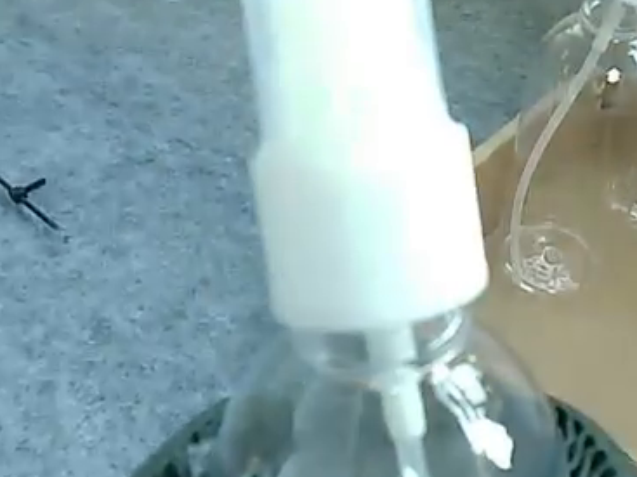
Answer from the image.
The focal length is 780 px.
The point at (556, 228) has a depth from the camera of 0.287 m.
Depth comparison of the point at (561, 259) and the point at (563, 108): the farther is the point at (561, 259).
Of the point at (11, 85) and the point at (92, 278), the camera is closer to the point at (92, 278).
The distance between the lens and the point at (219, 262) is 0.286 m.
